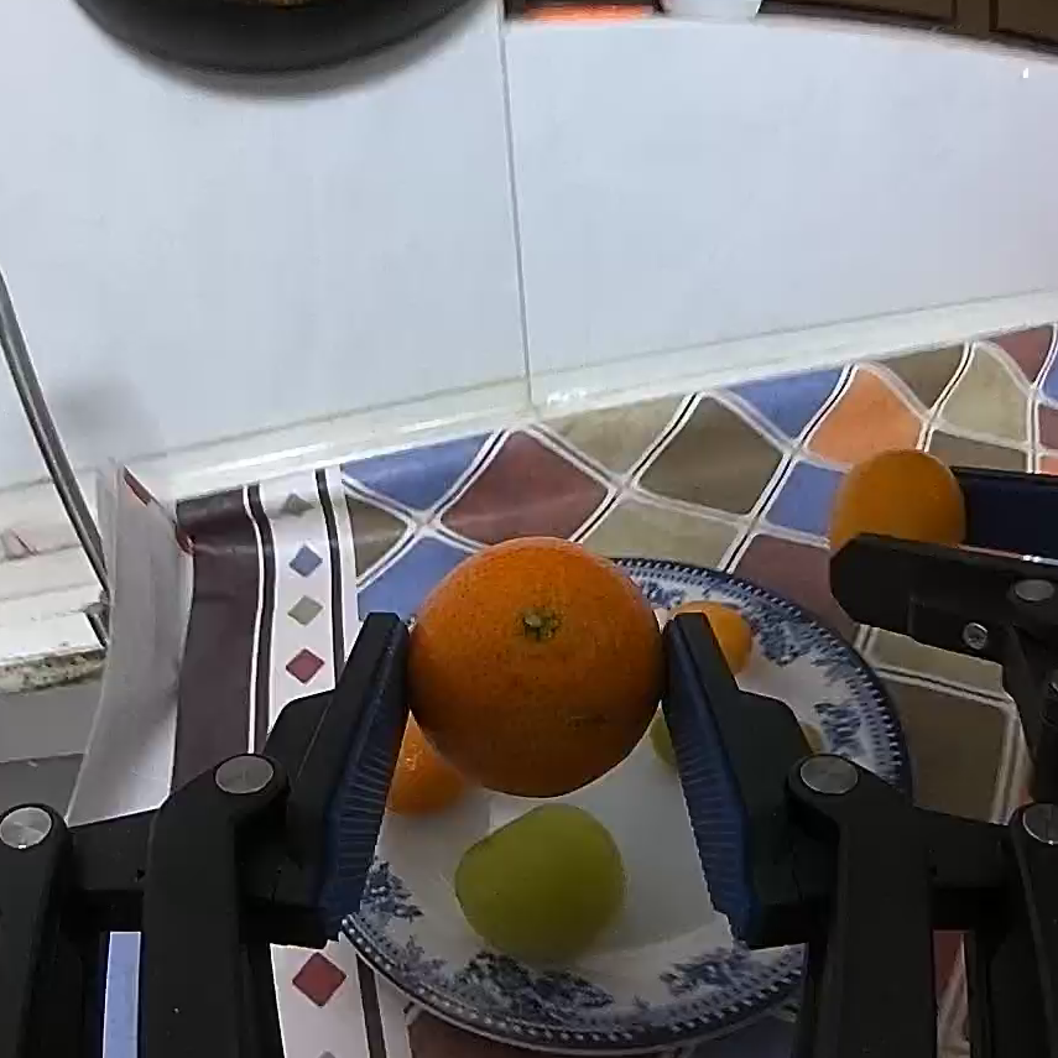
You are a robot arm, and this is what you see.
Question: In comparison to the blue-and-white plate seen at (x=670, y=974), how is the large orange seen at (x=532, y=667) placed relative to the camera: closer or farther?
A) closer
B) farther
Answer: A

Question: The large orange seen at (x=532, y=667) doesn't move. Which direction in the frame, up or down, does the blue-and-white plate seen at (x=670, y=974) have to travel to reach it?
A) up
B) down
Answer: A

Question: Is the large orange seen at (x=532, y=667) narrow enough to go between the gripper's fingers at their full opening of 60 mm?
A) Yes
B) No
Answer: A

